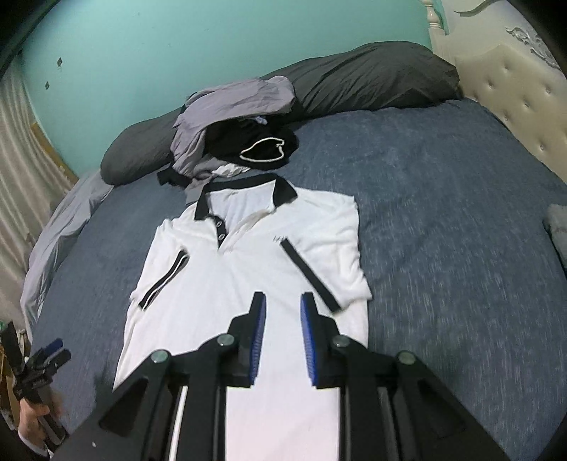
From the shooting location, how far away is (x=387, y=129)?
54.5 centimetres

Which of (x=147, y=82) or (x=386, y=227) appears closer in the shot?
(x=386, y=227)

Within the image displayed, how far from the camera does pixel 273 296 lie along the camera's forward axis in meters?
0.318

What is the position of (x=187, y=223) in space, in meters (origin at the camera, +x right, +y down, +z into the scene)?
(-0.230, -0.046, 0.493)

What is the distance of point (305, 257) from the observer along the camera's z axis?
13.29 inches

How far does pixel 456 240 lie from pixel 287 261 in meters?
0.292

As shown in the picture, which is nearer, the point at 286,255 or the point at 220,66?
the point at 286,255

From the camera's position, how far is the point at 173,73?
2.610 ft

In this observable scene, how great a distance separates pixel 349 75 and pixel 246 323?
0.862 metres

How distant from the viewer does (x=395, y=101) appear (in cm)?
60.5

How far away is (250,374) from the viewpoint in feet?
0.221

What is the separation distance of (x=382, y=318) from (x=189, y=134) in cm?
72.6

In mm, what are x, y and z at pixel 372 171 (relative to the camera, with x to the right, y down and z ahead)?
(202, -160, 443)

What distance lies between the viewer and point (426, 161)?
0.416 meters

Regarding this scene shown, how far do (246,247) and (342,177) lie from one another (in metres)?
0.261

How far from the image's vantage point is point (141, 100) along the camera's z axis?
0.881m

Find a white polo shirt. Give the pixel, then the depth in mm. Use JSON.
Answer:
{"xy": [254, 269], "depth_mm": 360}

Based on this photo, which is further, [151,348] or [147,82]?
[147,82]
